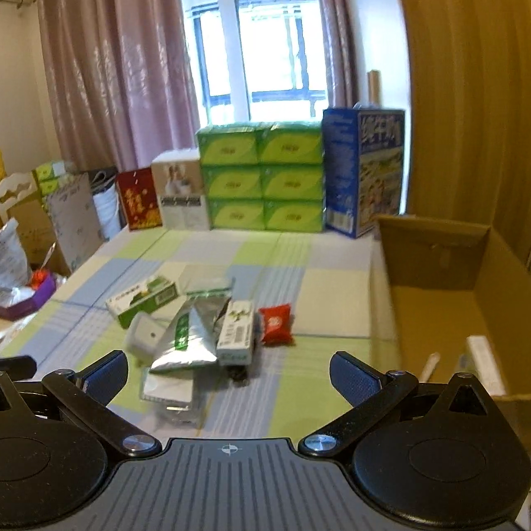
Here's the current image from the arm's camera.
If the photo were rotated 360 degrees, which side would the open cardboard box at (437, 283) end up on, left or right?
Answer:
right
Nudging the white charger so it sits further from the image's vertical centre line means moving it which way, left or right?
Answer:
left
If someone blew on the white charger from the side facing away from the middle of the photo, which way would it drift in the image, left or right?
Answer:
right
Looking from the camera, where would a wedge on the red sachet at (276, 324) stop it from drifting sideways into the silver-green foil pouch, left or right?
Answer:
left
